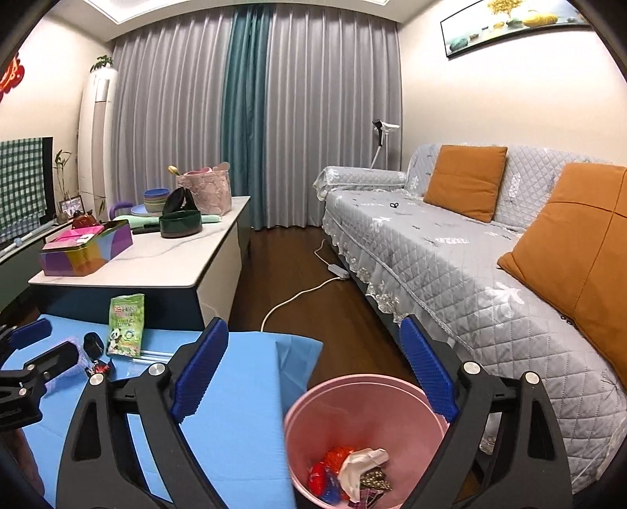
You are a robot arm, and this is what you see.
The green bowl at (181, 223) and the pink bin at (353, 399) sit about 630 mm from each other.
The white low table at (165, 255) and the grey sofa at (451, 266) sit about 674 mm from each other.
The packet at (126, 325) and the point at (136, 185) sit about 2202 mm from each other.
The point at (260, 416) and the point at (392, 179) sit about 1837 mm from each other.
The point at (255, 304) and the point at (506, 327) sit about 981 mm from each other.
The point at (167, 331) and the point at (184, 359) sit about 412 mm from each other.
